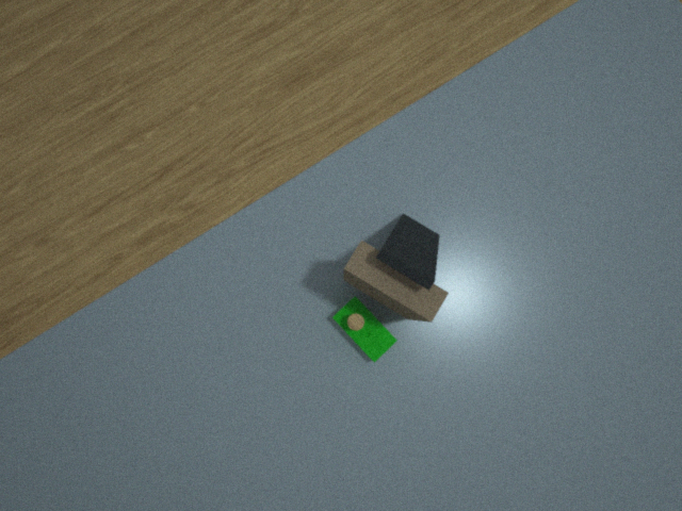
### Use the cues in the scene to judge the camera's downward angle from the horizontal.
83 degrees

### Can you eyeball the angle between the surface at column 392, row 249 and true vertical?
25 degrees

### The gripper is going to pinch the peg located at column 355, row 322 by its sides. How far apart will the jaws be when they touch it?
2cm

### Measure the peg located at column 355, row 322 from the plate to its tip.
3cm

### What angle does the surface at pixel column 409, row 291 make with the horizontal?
0 degrees

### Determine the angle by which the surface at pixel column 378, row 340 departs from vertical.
90 degrees

